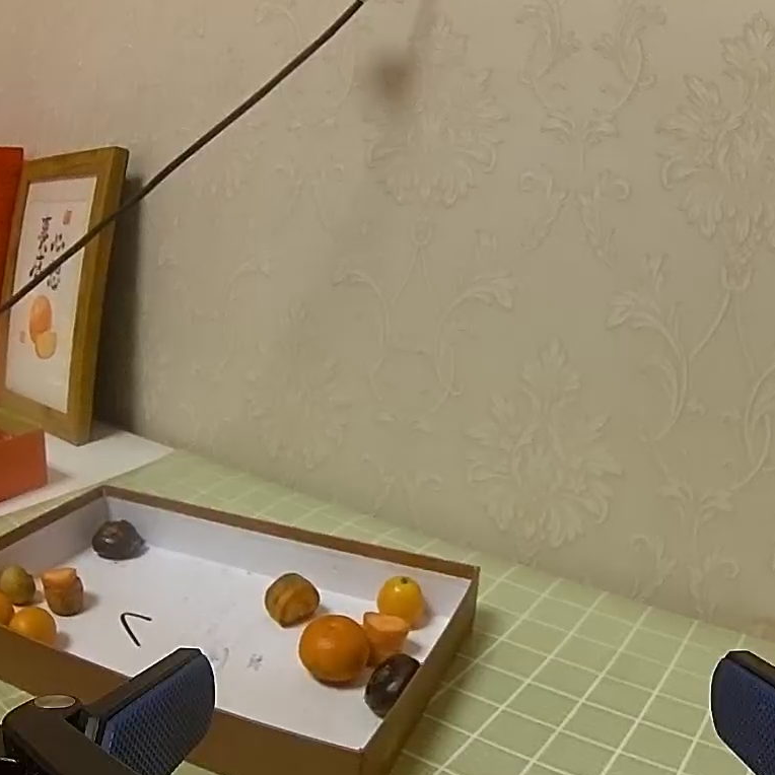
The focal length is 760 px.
the small orange at x=333, y=644 grasp width: 4.3 centimeters
the small orange at x=333, y=644/the box at x=293, y=736 closer to camera: The box
